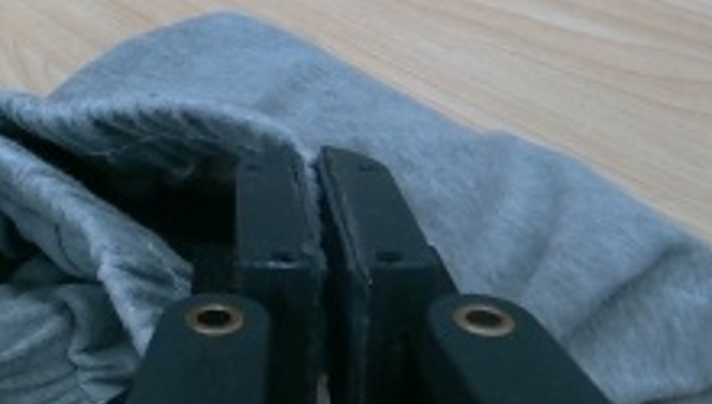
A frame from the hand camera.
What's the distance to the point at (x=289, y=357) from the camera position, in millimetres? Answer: ~80 mm
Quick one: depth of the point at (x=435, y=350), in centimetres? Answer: ~7.1 cm
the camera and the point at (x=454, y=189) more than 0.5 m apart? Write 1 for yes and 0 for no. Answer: 0
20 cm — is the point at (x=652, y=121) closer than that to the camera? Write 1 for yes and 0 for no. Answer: 0
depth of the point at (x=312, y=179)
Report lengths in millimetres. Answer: ~114 mm
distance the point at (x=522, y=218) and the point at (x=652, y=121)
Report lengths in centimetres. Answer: ~8.2 cm
